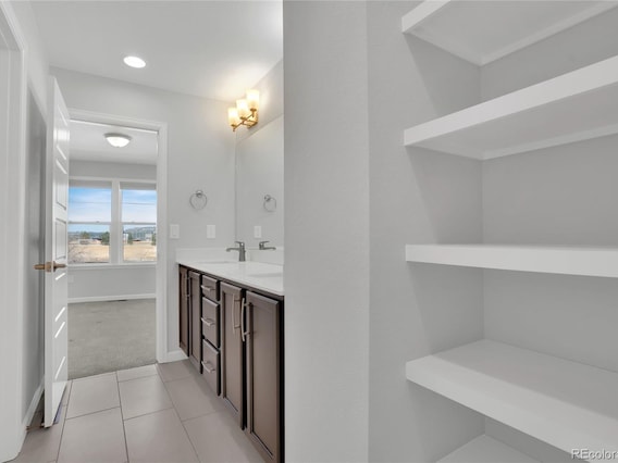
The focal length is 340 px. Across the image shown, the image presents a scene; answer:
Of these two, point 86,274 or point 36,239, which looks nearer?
point 36,239

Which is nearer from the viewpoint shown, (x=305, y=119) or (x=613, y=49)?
(x=613, y=49)

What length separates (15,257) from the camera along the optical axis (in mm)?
1655

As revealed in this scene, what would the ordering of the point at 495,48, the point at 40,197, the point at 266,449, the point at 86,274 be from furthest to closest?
the point at 86,274
the point at 40,197
the point at 266,449
the point at 495,48

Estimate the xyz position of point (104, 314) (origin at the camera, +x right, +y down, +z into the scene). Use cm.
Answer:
(-287, 117, 470)

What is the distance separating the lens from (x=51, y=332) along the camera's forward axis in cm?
187

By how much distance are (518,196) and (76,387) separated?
298cm

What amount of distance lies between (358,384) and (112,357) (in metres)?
3.01

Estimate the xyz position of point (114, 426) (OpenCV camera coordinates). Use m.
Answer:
(-1.12, 1.13, 1.93)

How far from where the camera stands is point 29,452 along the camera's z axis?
169 cm

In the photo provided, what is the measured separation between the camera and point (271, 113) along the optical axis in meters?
2.85

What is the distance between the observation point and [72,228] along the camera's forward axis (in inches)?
222

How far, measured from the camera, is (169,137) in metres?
3.11

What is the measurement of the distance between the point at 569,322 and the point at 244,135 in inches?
118

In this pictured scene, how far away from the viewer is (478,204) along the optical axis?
1.07m

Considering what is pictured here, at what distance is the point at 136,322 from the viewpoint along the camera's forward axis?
4.31 metres

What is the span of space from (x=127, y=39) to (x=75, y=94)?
2.59 ft

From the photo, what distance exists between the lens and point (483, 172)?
1080 mm

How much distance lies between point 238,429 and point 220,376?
0.31 meters

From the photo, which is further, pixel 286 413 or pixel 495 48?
pixel 286 413

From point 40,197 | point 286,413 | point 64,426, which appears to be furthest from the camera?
point 40,197

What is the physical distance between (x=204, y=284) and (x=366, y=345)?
5.66ft

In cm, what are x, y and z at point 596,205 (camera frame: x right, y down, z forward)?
(67, -6, 83)
